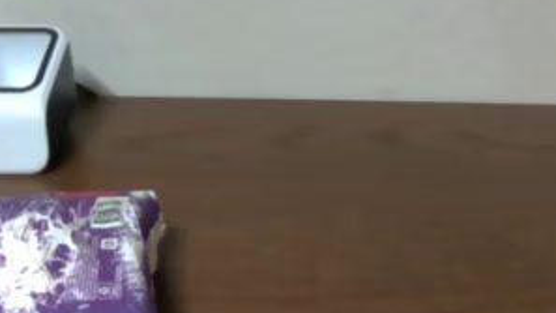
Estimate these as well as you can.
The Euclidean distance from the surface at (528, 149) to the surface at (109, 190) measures 0.348 meters.
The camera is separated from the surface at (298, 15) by 0.569 meters.
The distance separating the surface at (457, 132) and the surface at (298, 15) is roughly 0.178 meters.
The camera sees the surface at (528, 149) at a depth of 0.524 meters.
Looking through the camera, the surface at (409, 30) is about 0.575 meters away.
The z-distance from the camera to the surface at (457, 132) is 0.551 meters.
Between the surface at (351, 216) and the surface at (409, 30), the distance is 0.226 meters.
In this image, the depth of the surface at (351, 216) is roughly 0.430 meters.
